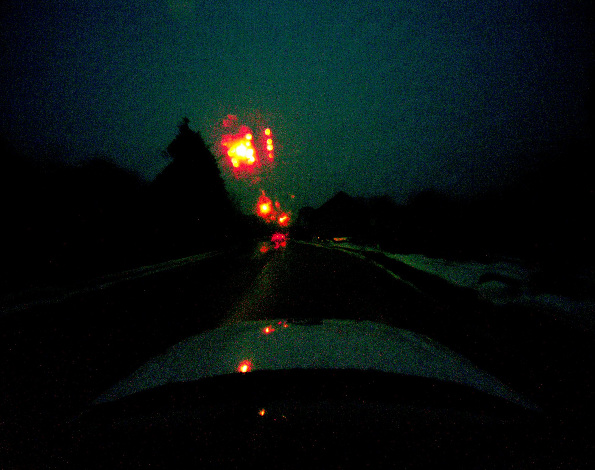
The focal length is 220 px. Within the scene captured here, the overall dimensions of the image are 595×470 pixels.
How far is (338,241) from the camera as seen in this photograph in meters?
34.4

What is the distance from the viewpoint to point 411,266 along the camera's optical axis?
9.62 metres

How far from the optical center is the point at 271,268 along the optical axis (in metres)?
10.2

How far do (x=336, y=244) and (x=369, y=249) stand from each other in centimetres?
968

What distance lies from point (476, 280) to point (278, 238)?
142ft

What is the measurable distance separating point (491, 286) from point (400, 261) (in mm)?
6087

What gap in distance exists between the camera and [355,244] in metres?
27.6

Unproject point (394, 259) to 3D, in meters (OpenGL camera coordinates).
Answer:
(5.28, -1.45, -12.74)

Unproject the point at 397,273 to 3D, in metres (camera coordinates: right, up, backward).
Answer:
(3.47, -1.43, -8.03)

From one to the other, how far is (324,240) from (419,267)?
29.7 metres

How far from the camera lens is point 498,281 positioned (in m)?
6.31

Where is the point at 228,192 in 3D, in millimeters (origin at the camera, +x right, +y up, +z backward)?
(-7104, 3937, -21468)

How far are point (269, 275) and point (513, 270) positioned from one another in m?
9.26

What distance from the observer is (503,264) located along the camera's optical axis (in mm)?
9907

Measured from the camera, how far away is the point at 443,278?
7.19 m

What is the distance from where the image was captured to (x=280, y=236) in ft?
159

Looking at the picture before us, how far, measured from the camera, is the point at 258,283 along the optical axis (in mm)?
7125

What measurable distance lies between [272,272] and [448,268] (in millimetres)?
6888
